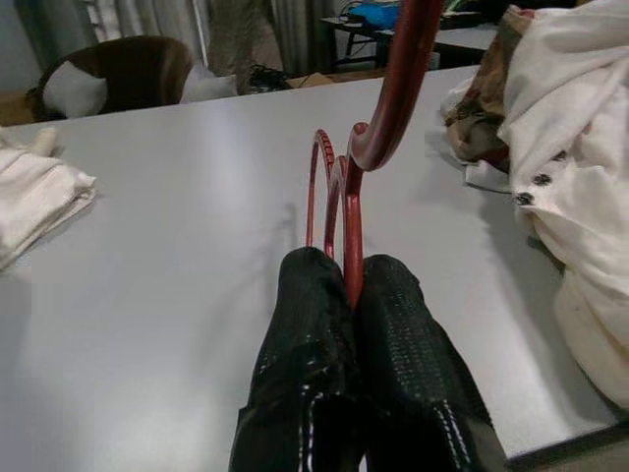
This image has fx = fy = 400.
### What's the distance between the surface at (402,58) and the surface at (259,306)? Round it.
roughly 21 cm

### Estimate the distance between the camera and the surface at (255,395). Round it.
roughly 6 cm

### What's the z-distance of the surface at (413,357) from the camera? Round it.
roughly 6 cm

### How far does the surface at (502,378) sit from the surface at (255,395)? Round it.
roughly 17 cm

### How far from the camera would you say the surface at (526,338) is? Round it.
roughly 21 cm

